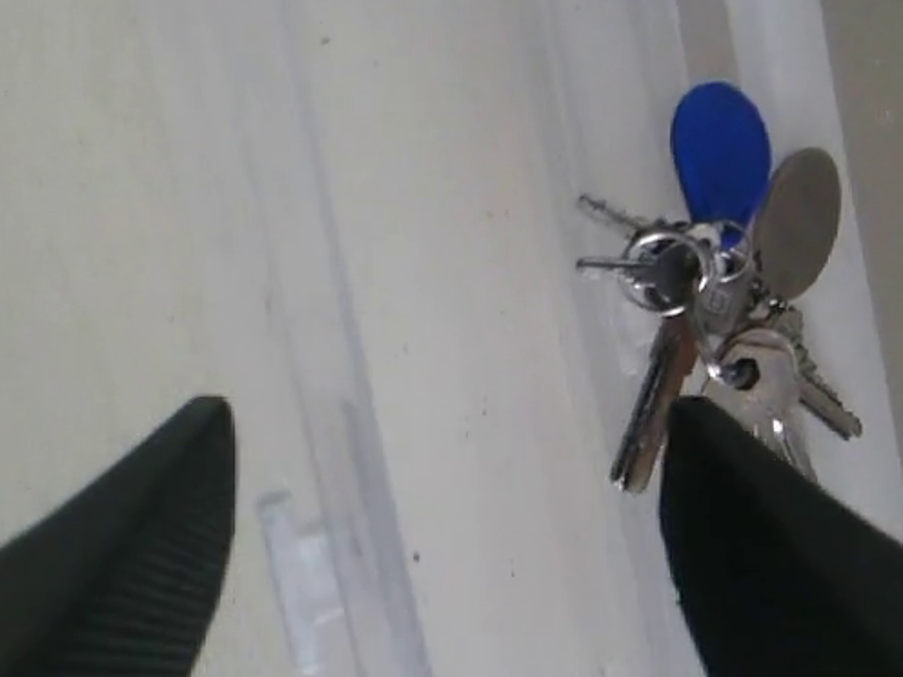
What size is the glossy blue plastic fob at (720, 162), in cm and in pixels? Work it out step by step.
Physical size ≈ 3.4 cm
Edges: (720, 82), (720, 221)
Apparent size = 221 − 82 = 139 px
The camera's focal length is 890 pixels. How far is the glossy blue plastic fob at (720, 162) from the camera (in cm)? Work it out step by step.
Depth = focal length × physical size / apparent size = 890 × 3.4 / 139 = 21.8 cm
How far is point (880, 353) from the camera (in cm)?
36.3
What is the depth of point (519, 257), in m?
0.293
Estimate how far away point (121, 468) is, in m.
0.094
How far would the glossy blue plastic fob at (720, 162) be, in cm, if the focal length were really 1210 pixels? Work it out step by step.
Depth = focal length × physical size / apparent size = 1210 × 3.4 / 139 = 29.6 cm
